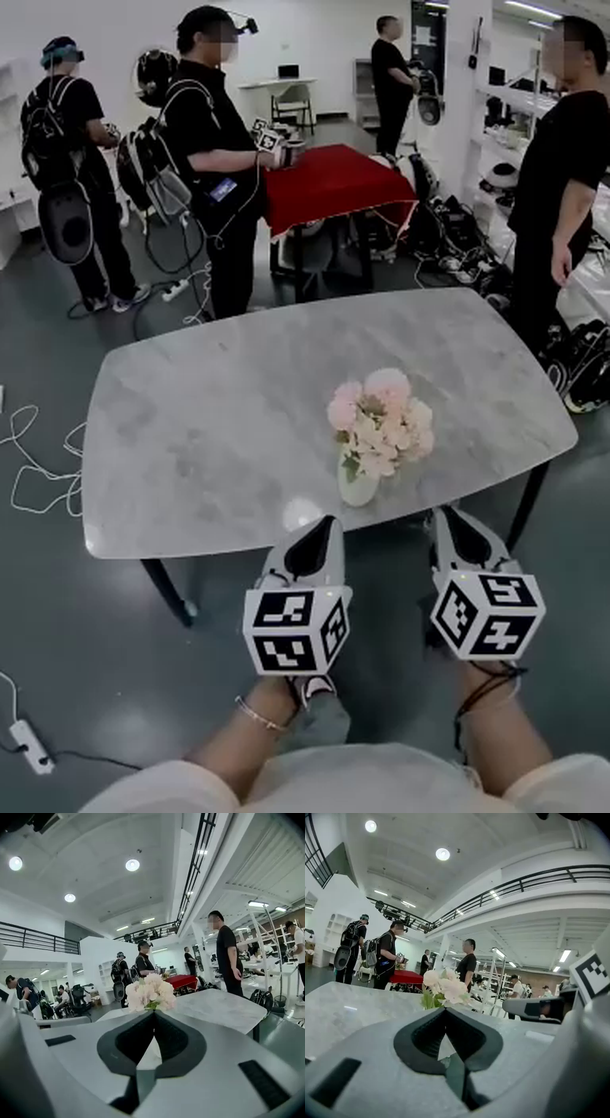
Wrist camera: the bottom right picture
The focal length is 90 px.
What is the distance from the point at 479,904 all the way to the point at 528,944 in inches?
90.98

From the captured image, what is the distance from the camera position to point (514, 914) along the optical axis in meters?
1.53

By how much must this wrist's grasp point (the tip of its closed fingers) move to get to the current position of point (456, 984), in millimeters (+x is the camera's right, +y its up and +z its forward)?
(4, 2, 109)

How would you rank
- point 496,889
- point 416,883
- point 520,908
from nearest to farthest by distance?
point 520,908 < point 496,889 < point 416,883

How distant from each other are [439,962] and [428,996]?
307.1 cm

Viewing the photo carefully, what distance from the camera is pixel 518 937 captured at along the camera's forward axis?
2.76 metres

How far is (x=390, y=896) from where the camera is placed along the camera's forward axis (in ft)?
15.66

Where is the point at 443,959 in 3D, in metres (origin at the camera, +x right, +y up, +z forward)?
(-0.482, 0.206, 3.218)

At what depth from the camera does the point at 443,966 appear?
316.4cm

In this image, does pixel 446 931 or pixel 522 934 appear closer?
pixel 522 934

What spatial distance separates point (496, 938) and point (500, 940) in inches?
11.88

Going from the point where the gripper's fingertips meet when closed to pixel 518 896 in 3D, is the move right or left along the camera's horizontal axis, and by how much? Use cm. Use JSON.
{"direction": "right", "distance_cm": 127.8}

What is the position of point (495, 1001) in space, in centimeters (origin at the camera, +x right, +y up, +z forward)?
(93.9, -88.1, 209.1)

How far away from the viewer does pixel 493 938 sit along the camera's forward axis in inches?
113.93

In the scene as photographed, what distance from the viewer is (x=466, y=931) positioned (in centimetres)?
289.3

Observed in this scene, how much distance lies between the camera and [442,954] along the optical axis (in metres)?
3.25

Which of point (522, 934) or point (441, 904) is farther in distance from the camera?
point (441, 904)

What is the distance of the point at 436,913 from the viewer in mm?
5810

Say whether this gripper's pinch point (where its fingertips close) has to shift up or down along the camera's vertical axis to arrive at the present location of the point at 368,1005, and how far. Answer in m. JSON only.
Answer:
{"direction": "down", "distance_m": 0.189}

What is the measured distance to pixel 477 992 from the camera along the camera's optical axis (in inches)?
78.82

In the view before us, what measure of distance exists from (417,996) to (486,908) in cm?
233.6

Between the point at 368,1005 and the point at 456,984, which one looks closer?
the point at 456,984

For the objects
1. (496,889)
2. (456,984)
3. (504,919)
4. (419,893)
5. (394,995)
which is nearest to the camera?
(456,984)

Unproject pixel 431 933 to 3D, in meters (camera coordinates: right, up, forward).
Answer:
(-1.307, 1.679, 4.320)

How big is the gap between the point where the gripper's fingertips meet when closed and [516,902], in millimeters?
2250

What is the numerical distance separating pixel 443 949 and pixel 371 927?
2768 millimetres

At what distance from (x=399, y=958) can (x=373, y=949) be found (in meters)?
0.40
